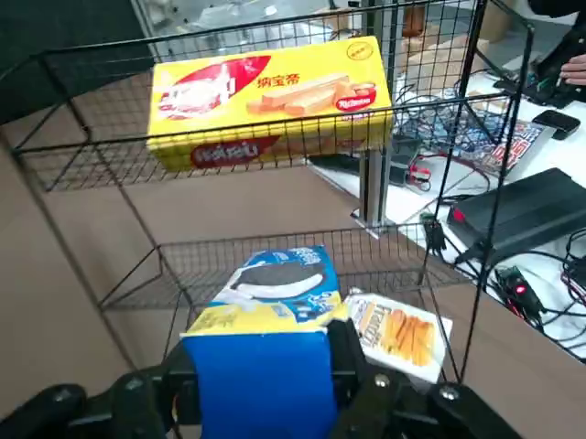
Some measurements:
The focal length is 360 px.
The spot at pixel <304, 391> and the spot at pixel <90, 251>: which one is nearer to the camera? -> The spot at pixel <304, 391> is the nearer one.
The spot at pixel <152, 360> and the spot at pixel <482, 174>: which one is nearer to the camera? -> The spot at pixel <152, 360> is the nearer one.
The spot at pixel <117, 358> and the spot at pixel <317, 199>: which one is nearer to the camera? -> The spot at pixel <117, 358> is the nearer one.
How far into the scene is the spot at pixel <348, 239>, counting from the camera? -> 70.0 centimeters, roughly.
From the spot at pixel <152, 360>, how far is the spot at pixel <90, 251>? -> 33.0 centimeters
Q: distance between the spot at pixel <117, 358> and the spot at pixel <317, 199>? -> 48.7 centimeters
